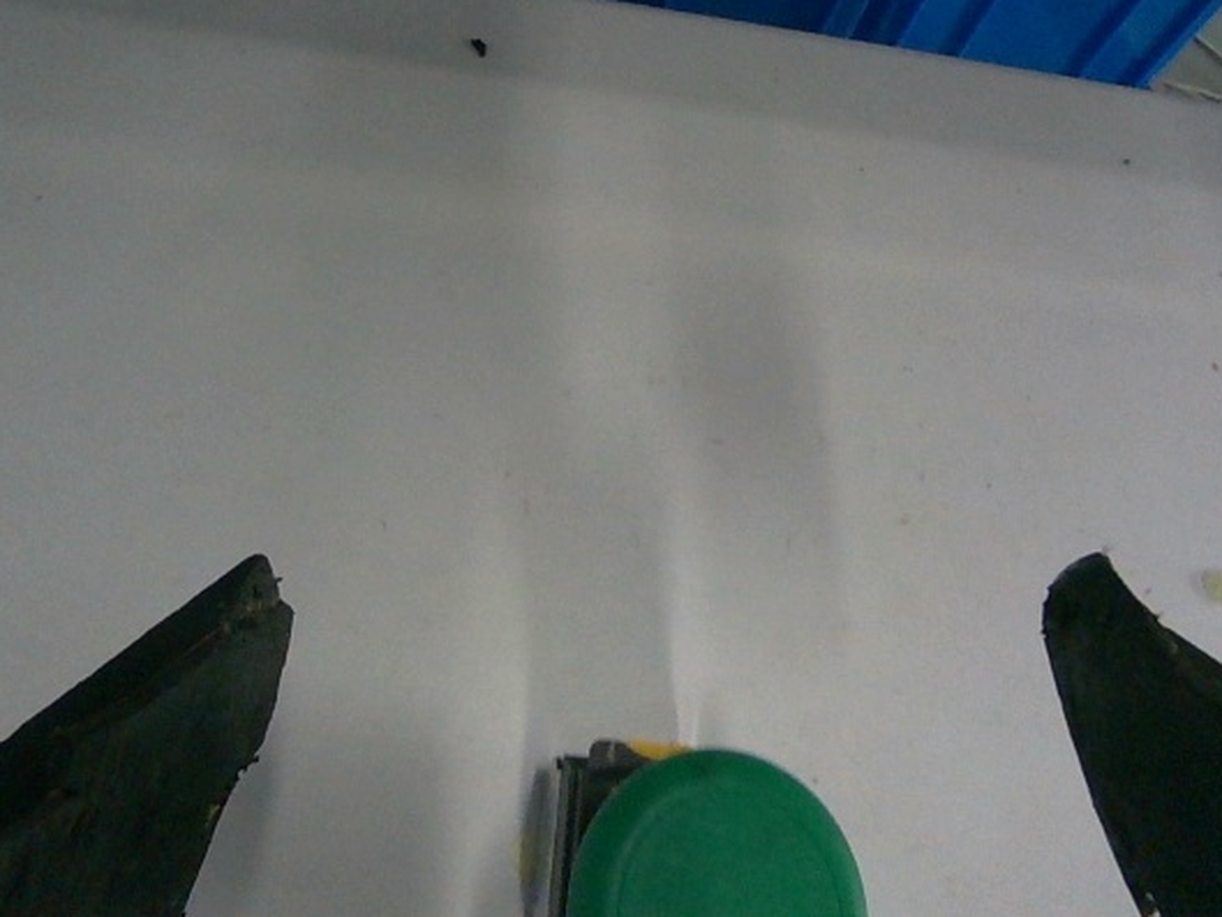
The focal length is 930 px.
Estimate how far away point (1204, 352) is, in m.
0.272
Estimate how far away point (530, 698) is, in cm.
19.1
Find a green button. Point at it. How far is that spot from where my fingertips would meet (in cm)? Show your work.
Where the fingertips would meet: at (668, 590), depth ≈ 10.1 cm
Green button: at (710, 835), depth ≈ 11.2 cm
Ahead = object depth − fingertip depth = 11.2 − 10.1 = 1.1 cm
Right of the fingertips ≈ 0.6 cm
Down from the fingertips ≈ 3.2 cm
Straight-line distance = √(ahead² + right² + down²) = √(1.1² + 0.6² + 3.2²) = 3.4 cm
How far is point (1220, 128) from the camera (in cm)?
31.4
